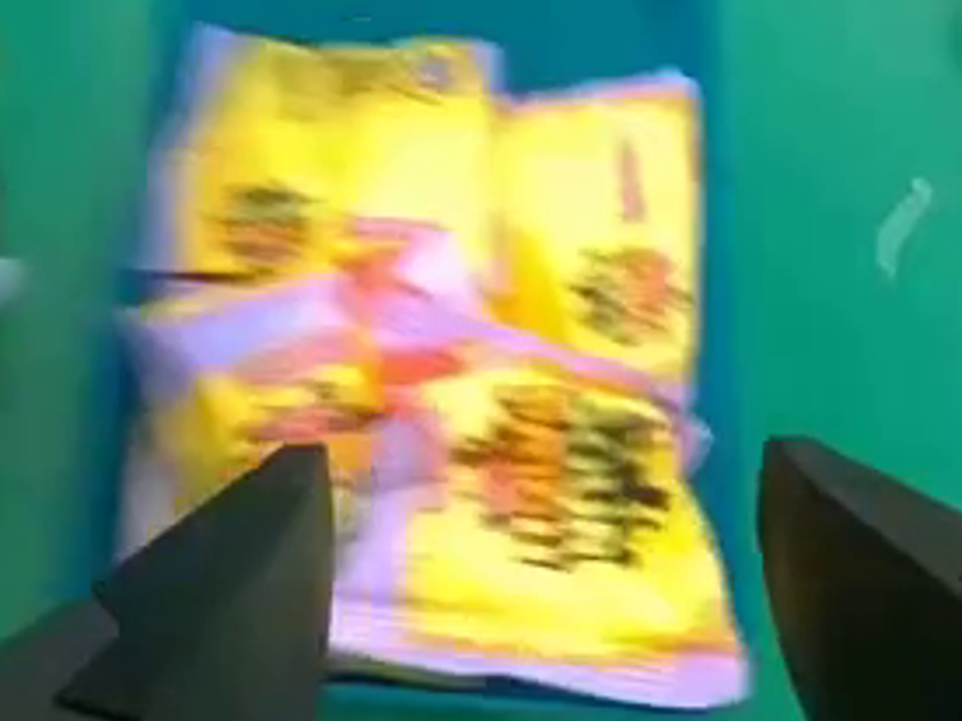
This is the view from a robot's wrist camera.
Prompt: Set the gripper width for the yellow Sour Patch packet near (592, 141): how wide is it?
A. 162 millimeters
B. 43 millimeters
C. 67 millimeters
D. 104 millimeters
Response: B.

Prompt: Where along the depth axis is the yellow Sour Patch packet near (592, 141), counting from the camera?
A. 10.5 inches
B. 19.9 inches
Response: A.

